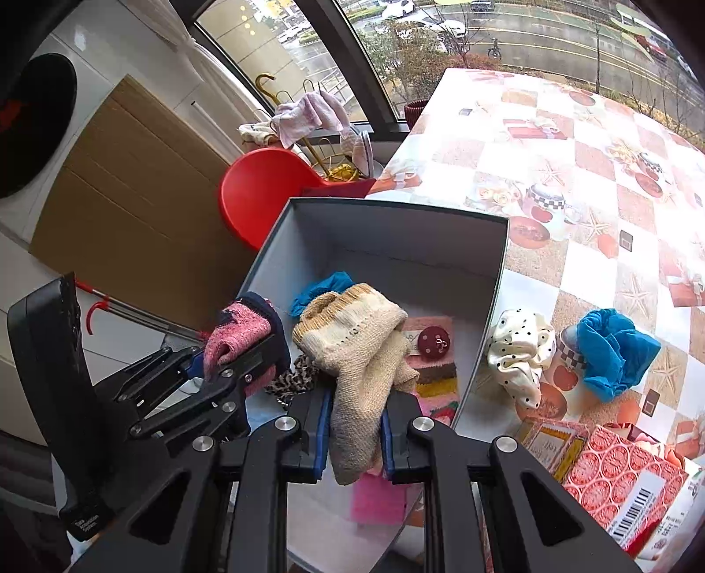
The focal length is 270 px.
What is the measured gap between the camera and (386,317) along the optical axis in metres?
0.101

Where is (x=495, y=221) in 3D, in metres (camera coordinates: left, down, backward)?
(-0.098, -0.056, -0.167)

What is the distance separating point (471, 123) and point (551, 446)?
0.423 m

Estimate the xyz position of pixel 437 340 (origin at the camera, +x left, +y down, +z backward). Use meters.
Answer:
(-0.069, 0.033, -0.221)

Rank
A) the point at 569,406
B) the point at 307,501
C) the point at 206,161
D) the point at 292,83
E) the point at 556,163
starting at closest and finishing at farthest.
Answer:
the point at 569,406
the point at 307,501
the point at 556,163
the point at 206,161
the point at 292,83

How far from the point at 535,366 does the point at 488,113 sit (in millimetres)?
387

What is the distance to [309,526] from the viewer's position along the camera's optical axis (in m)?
0.213

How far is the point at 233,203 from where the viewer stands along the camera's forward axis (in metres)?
0.621

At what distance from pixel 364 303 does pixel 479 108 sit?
43.6 centimetres

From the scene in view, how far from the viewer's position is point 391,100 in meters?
0.865

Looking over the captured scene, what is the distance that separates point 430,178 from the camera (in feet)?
1.047

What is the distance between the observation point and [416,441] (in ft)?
0.234

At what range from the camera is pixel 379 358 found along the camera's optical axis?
97mm

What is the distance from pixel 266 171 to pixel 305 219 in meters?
0.521

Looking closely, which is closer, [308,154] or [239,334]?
[239,334]

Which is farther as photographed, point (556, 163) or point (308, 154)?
point (308, 154)

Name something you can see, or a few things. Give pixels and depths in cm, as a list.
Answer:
- pink sock [236, 340]: 14.4 cm
- white dotted cloth [520, 353]: 16.2 cm
- box [397, 238]: 24.8 cm
- worktop [551, 176]: 24.8 cm
- beige knit sock [357, 344]: 9.1 cm

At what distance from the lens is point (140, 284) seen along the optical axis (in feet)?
2.109
